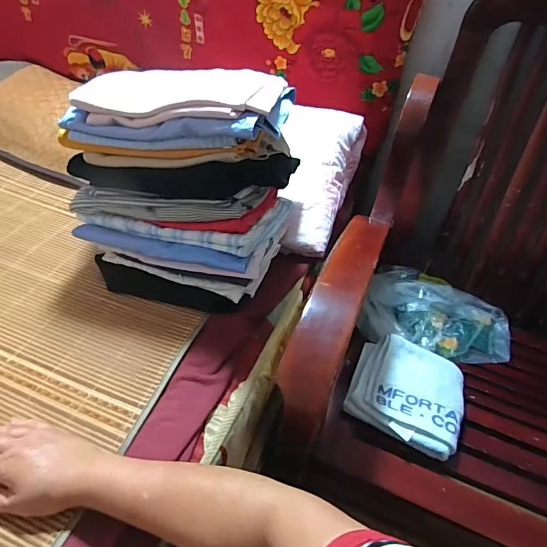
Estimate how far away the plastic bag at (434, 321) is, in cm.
89.8
